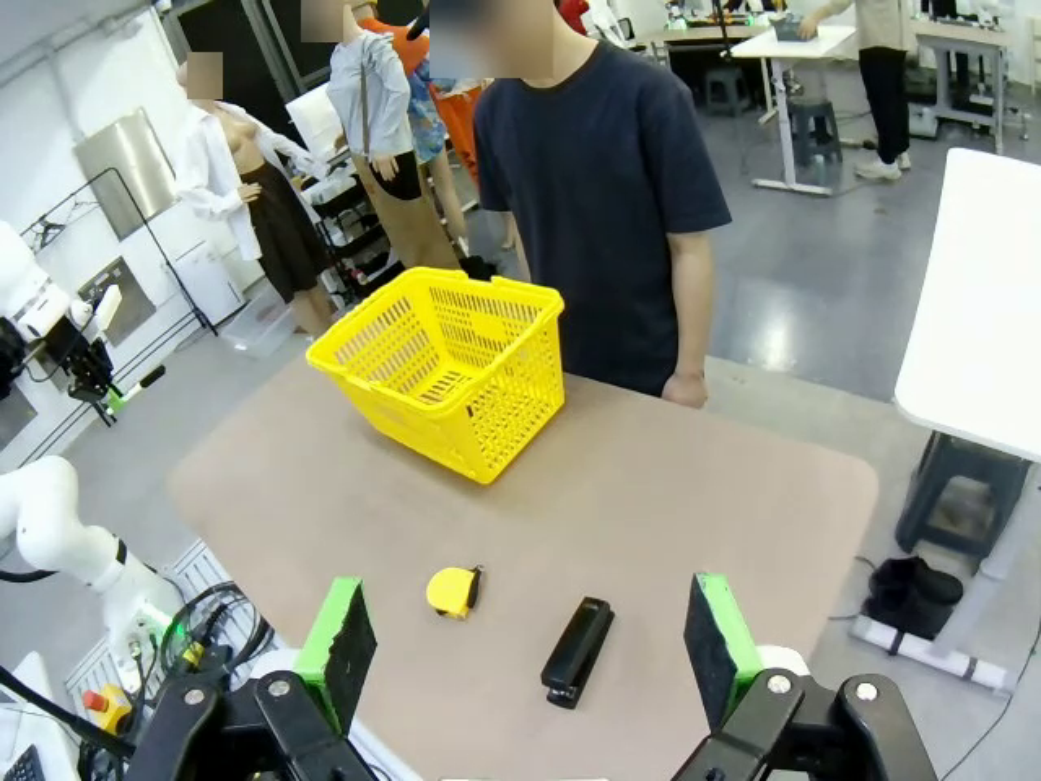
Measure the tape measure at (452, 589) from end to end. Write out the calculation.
True size ~ 6.2 cm
Opposite edges: (448, 615), (456, 567)
Size in the image = sqrt((456 - 448)**2 + (615 - 567)**2) = 49 px
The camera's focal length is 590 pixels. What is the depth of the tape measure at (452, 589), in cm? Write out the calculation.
Depth = focal length * true size / size in the image = 590 * 6.2 / 49 = 74.7 cm
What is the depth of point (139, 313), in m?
3.644
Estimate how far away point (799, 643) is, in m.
0.523
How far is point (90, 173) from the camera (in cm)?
308.1
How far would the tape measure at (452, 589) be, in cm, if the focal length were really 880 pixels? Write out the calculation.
Depth = focal length * true size / size in the image = 880 * 6.2 / 49 = 111.3 cm
